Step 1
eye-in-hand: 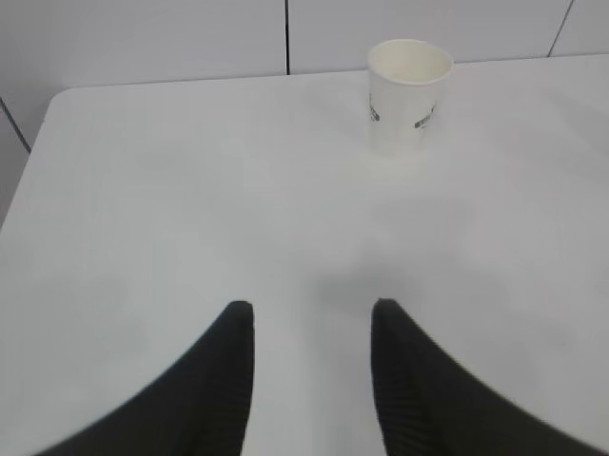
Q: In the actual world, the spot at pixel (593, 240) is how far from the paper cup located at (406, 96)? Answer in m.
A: ~0.208m
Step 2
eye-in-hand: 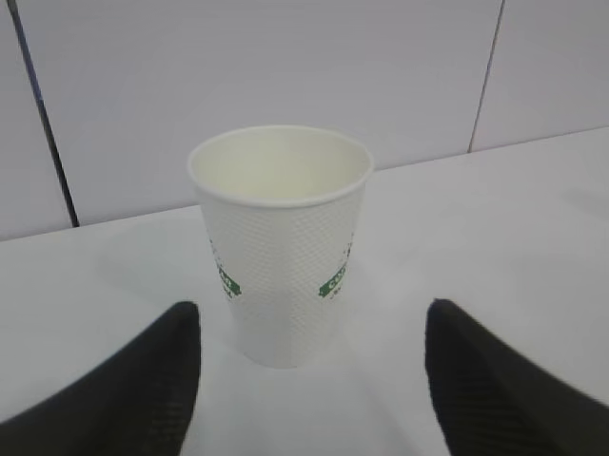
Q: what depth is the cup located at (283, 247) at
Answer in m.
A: Its depth is about 0.222m.
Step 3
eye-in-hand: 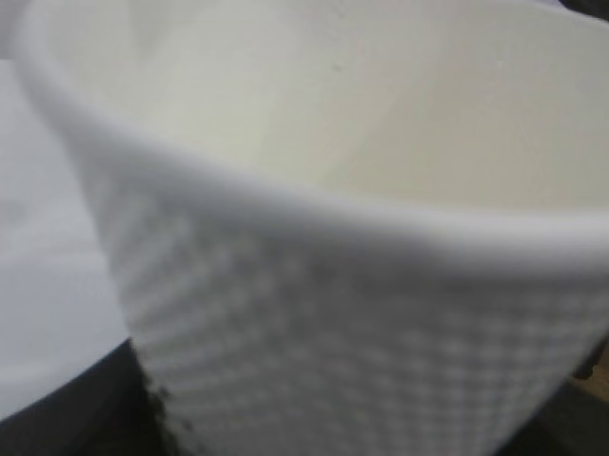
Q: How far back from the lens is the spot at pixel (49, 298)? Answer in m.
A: It's about 0.239m away.
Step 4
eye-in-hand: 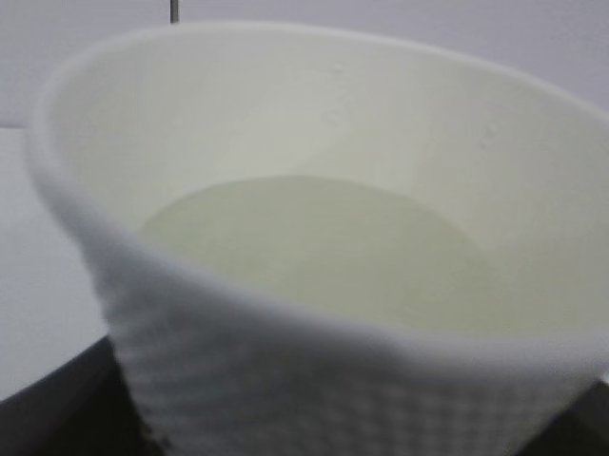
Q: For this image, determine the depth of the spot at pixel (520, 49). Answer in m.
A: That's 0.362m.
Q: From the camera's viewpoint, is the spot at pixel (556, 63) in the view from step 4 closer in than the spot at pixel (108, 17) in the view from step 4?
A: no
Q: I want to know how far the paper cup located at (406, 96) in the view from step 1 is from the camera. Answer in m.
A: About 0.422m from the camera.
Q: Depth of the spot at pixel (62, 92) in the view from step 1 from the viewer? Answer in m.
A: 0.552m or so.
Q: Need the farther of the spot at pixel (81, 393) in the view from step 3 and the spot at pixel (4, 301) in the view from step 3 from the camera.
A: The spot at pixel (4, 301) in the view from step 3 is the farther one.
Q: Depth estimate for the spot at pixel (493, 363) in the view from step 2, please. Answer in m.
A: I'd say 0.087m.
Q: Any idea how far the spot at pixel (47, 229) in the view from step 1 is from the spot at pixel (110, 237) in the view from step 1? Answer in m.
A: The distance is about 0.059m.
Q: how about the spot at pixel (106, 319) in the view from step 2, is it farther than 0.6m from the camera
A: no
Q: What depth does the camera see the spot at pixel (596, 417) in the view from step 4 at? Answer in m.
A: It's 0.069m away.
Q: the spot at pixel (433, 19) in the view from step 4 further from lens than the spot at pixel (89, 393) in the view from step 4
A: yes
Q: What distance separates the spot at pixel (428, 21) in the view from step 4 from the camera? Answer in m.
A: 0.333m or so.
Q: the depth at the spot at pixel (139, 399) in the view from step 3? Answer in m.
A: About 0.079m from the camera.
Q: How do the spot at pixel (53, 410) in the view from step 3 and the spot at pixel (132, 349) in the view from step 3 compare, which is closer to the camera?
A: That's the spot at pixel (53, 410) in the view from step 3.
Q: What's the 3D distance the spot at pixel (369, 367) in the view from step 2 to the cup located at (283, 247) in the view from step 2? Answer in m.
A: Approximately 0.110m.
